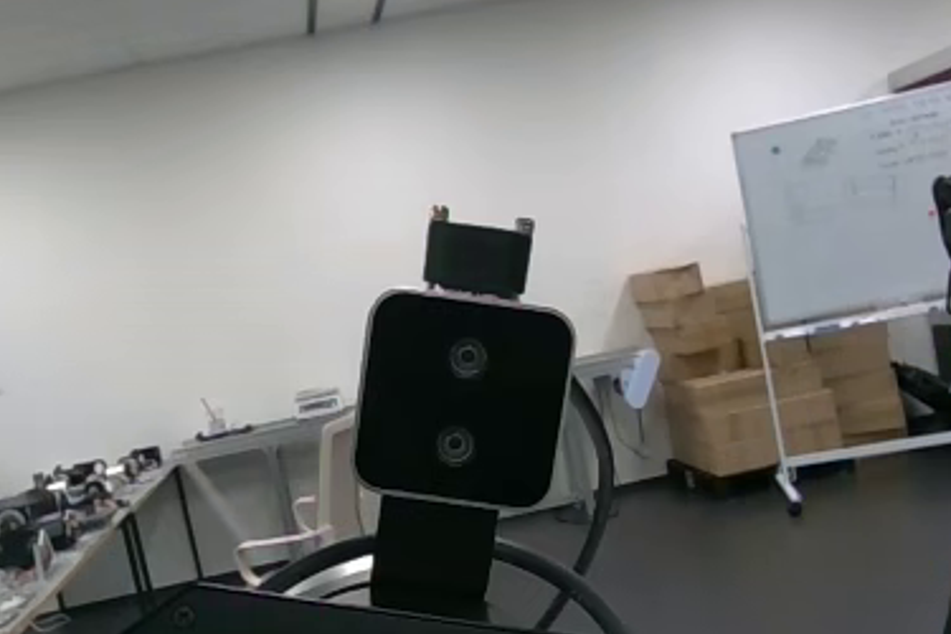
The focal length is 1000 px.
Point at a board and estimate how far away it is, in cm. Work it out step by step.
Location: (855, 209)
Edges: (867, 102), (905, 302)
Apparent size = √((905 − 867)² + (302 − 102)²) = 204 px
True size ≈ 92.7 cm
Depth = focal length × true size ÷ apparent size = 1000 × 92.7 ÷ 204 = 454.4 cm
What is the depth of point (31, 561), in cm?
284.2
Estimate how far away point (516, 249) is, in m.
0.21
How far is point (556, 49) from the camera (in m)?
5.27
